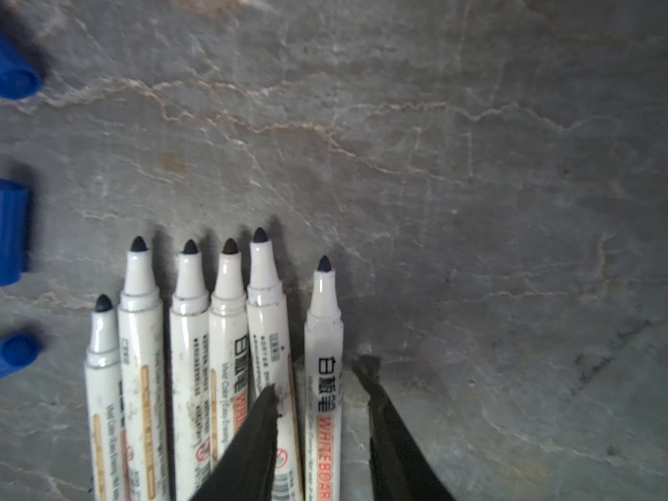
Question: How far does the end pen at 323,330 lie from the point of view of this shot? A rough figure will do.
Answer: 4 inches.

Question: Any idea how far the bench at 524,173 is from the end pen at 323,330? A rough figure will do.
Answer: About 3 inches.

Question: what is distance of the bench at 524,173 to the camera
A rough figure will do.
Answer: Estimated at 4 inches.

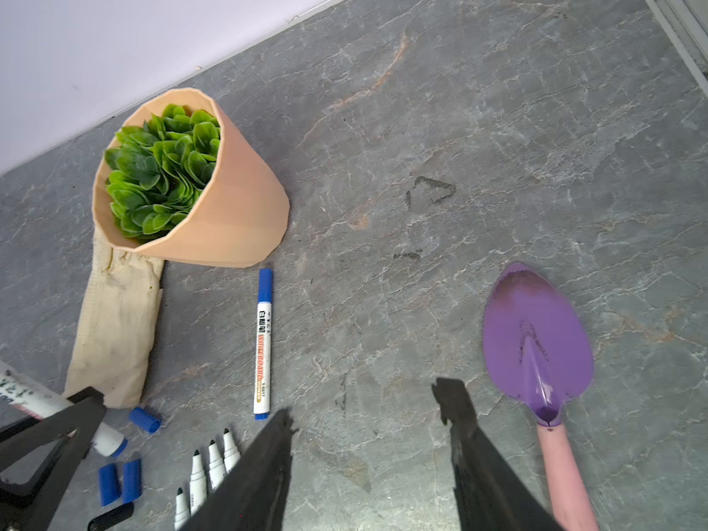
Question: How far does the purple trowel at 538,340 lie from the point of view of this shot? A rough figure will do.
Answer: 8 inches.

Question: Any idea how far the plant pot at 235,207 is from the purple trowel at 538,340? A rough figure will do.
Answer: About 10 inches.

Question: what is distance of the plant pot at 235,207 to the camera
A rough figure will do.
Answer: Estimated at 10 inches.

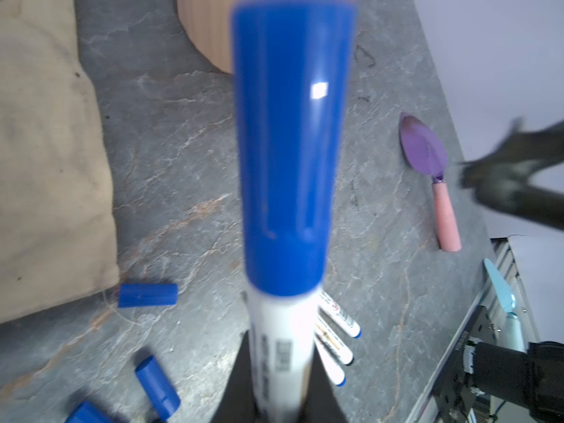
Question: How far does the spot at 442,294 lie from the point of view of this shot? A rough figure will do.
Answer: 14 inches.

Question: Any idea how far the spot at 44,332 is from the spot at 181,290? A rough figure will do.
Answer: About 3 inches.

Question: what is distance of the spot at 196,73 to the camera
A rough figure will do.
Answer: Estimated at 8 inches.

